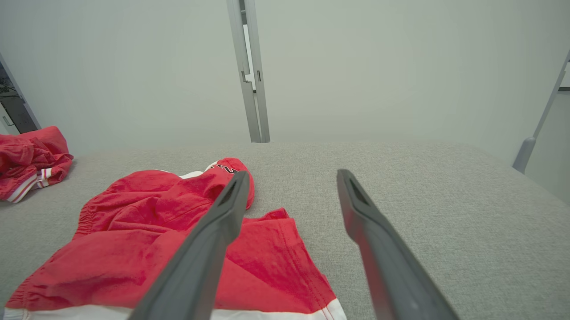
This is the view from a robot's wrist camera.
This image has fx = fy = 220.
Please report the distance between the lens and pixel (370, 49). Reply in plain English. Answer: Maybe 66.9 centimeters.
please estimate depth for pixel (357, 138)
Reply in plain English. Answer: The depth is 79.3 centimeters.
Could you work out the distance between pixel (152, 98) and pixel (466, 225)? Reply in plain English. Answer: Best guess: 96.6 centimeters.
